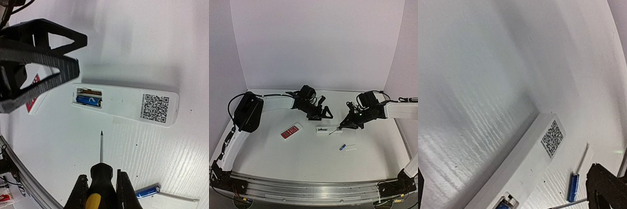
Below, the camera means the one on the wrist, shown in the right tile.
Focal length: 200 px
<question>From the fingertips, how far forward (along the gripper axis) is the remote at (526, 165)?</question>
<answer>0.044 metres forward.</answer>
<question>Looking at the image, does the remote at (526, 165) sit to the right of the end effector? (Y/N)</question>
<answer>Y</answer>
